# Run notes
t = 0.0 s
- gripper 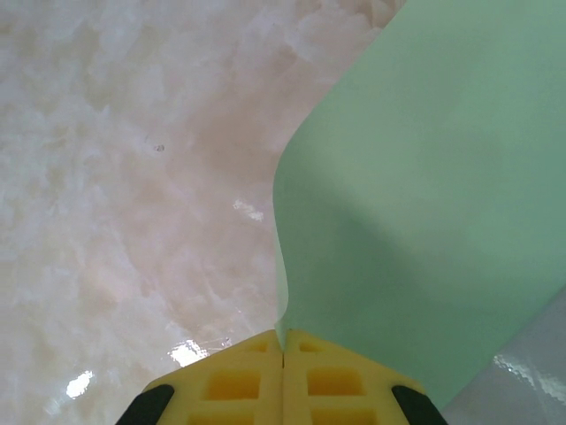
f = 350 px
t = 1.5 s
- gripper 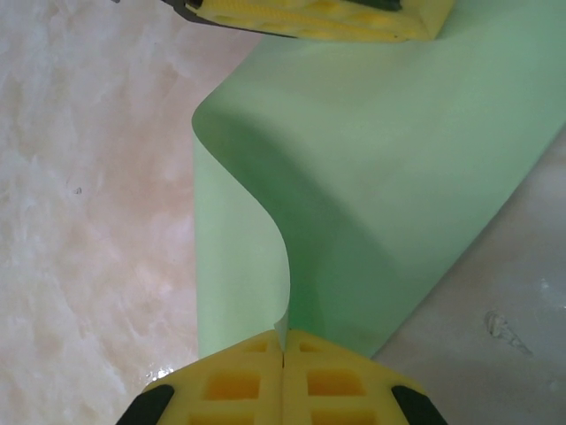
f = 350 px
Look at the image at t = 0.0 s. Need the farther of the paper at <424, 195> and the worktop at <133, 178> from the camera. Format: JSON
{"result": "worktop"}
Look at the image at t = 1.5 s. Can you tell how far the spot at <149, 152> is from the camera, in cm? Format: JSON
{"result_cm": 14.6}
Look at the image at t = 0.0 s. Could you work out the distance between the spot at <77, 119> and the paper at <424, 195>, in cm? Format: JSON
{"result_cm": 17.8}
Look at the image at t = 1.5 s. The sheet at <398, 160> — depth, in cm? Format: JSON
{"result_cm": 8.4}
